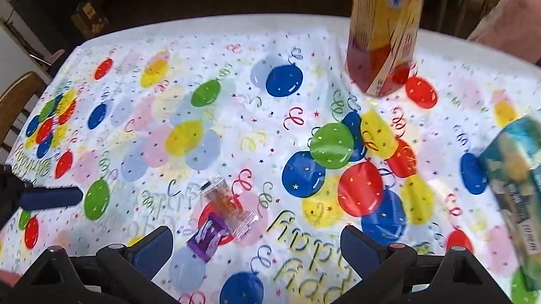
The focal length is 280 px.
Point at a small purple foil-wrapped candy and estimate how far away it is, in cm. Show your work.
Location: (204, 241)
Endpoints: (199, 228), (218, 243)
Apparent size = sqrt((218 - 199)^2 + (243 - 228)^2) = 24 px
Actual size: about 2.2 cm
Distance = focal length * actual size / apparent size = 280 * 2.2 / 24 = 25.7 cm
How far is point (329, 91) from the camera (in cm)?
29.7
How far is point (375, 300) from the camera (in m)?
0.060
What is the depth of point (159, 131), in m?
0.325
